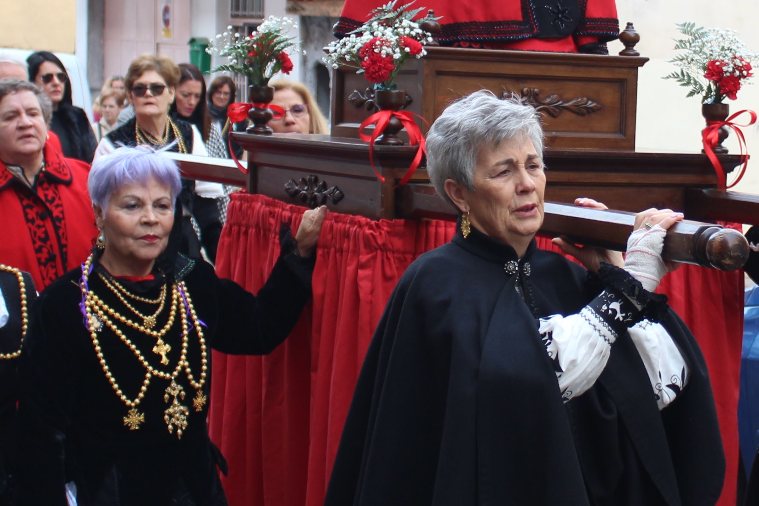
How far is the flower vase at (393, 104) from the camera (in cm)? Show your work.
Endpoints: (385, 87), (385, 138)
Physical span ≈ 13.0 cm
Apparent span = 138 - 87 = 51 px
Focal length ≈ 1610 px
Depth = focal length × physical span / apparent span = 1610 × 13.0 / 51 = 410.4 cm
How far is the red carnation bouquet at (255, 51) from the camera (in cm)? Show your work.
Endpoints: (220, 64), (298, 42)
Physical span ≈ 25.7 cm
Apparent span = √((298 - 220)² + (64 - 42)²) = 81 px
Depth = focal length × physical span / apparent span = 1610 × 25.7 / 81 = 510.8 cm
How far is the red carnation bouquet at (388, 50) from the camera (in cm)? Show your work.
Endpoints: (429, 8), (370, 83)
Physical span ≈ 24.0 cm
Apparent span = √((429 - 370)² + (83 - 8)²) = 95 px
Depth = focal length × physical span / apparent span = 1610 × 24.0 / 95 = 406.7 cm
